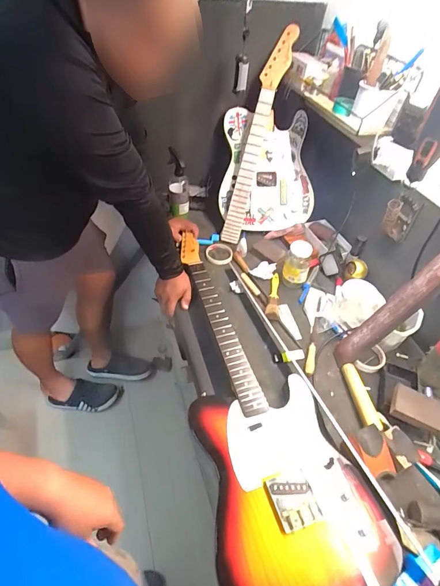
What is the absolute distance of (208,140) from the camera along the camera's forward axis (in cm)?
116.7

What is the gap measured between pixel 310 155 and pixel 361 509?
0.997 metres

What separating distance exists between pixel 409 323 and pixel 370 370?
0.489 ft

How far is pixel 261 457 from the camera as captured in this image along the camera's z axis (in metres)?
0.666

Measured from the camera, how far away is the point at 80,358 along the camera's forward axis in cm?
171.6

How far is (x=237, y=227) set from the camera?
46.14 inches

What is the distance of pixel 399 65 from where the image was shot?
2.891ft

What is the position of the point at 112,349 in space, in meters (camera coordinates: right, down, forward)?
(-0.529, 0.279, 1.712)

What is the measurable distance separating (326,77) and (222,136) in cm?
35.3

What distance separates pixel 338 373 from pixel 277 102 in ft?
2.683

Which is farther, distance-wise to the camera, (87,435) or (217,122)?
(87,435)

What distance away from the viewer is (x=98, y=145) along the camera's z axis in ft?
2.246

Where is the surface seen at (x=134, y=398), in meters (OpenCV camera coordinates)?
(-0.390, 0.480, 1.588)

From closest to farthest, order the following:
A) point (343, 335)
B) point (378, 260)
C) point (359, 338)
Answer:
point (359, 338) < point (343, 335) < point (378, 260)

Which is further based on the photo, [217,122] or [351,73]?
[217,122]

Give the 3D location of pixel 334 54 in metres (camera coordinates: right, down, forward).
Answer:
(0.328, -0.684, 0.999)

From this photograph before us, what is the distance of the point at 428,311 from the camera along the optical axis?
858mm

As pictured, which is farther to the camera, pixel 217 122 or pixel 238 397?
pixel 217 122

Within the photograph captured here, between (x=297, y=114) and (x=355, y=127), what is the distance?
32.3 centimetres

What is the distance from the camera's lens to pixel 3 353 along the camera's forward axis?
1.636 m

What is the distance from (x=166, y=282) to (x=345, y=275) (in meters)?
0.536

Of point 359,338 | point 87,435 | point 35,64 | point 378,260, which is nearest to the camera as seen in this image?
point 35,64

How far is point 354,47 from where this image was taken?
2.992ft
